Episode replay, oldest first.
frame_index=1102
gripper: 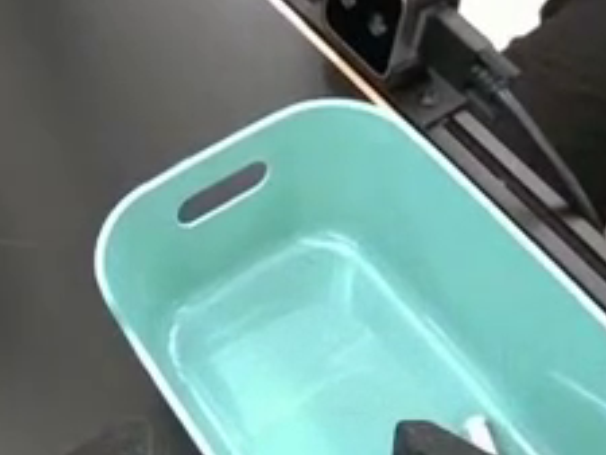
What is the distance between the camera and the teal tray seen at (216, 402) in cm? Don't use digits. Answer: twenty-eight centimetres
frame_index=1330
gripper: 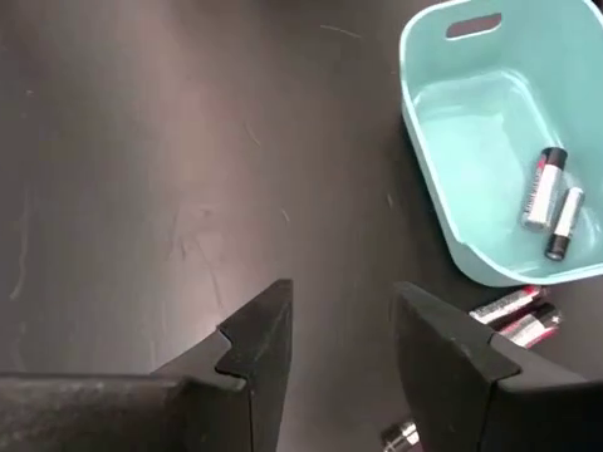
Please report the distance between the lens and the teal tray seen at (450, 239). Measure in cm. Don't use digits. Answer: twenty-two centimetres
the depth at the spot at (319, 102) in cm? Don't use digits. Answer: twenty-eight centimetres
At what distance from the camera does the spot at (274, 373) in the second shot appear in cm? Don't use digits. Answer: eight centimetres
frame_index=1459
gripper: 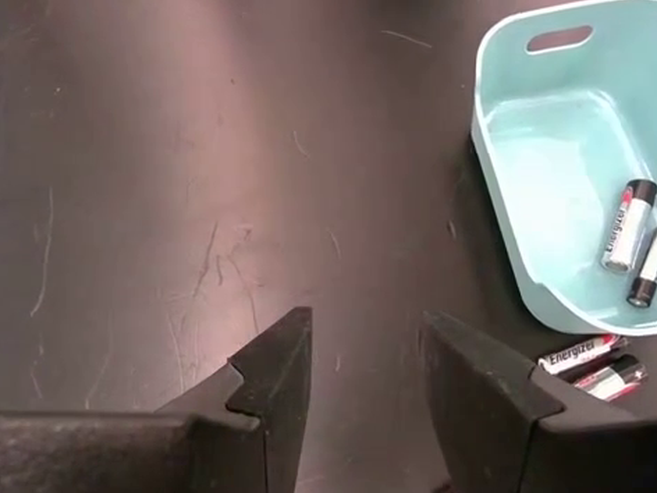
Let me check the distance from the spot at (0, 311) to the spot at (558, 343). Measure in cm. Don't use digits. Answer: thirty-one centimetres
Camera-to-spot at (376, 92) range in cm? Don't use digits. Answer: twenty-nine centimetres
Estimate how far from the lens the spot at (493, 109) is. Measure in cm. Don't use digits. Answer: twenty-seven centimetres
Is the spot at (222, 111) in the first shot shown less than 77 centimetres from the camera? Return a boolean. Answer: true
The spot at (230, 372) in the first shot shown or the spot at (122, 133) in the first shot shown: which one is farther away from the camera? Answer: the spot at (122, 133) in the first shot shown
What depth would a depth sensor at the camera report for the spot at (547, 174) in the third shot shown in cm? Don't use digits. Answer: twenty-six centimetres
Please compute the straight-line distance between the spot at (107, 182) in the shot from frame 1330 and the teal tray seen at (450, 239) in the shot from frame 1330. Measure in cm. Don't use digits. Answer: twenty-two centimetres
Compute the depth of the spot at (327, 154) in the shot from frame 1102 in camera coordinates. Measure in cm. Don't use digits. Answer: twenty-nine centimetres
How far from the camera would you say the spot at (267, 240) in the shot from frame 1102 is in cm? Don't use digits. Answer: thirty-one centimetres
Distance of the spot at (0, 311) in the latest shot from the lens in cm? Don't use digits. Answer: twenty-six centimetres
